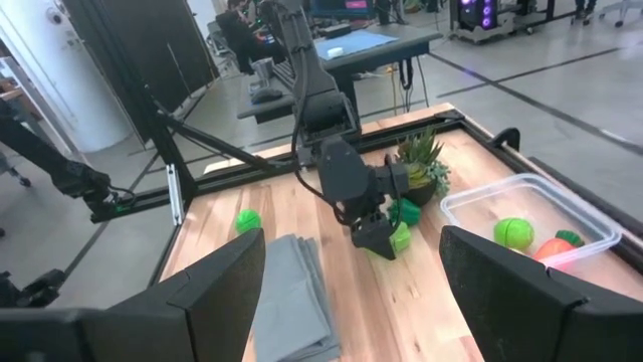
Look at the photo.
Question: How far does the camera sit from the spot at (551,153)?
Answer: About 2.08 metres.

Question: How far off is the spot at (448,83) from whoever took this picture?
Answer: About 3.44 metres.

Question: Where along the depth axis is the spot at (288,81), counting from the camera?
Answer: About 1.30 metres.

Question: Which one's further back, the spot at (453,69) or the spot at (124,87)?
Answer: The spot at (453,69).

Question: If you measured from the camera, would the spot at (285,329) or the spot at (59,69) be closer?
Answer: The spot at (285,329).

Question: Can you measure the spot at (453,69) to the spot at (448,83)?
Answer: About 0.49 metres.

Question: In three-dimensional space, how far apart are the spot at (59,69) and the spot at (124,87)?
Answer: About 3.89 metres.

